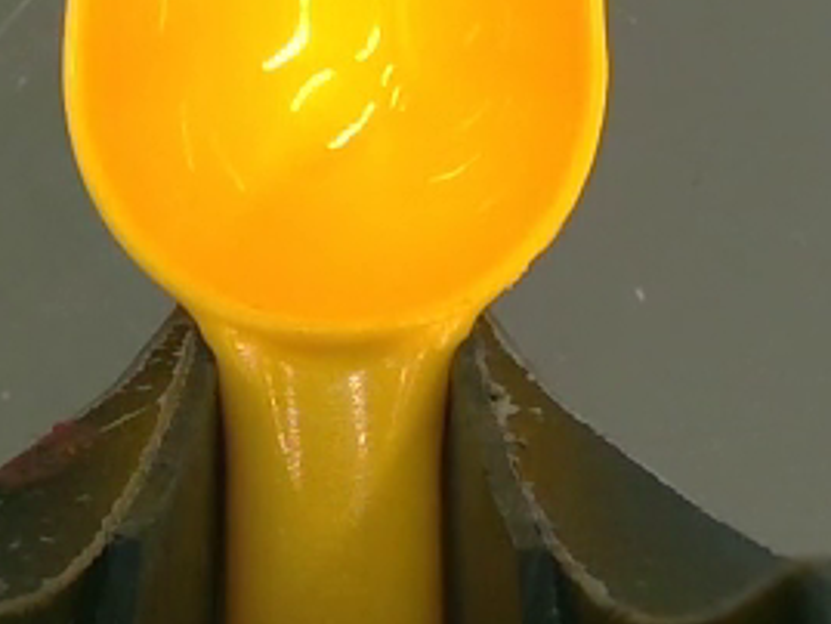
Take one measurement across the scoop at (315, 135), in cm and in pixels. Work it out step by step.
True span ≈ 5.6 cm
Endpoints: (72, 135), (600, 135)
Span in pixels = 600 - 72 = 528 px
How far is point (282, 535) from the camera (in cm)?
11.3
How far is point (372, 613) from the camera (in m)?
0.112
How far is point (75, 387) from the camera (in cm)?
37.0
